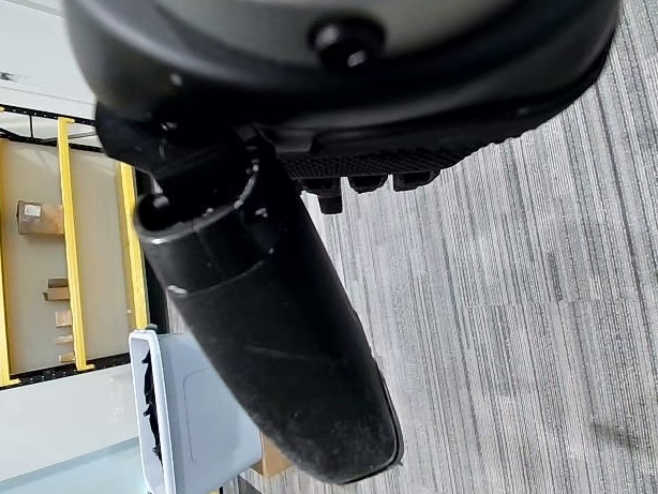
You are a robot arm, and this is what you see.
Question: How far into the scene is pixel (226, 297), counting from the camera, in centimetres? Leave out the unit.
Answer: 5.8

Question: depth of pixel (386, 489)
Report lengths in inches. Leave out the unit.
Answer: 32.3

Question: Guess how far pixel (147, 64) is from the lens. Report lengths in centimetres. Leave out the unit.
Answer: 4.7

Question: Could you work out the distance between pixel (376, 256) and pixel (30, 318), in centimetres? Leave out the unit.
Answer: 215.5

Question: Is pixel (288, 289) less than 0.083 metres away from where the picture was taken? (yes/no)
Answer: Yes

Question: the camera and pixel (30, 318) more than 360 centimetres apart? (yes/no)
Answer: No

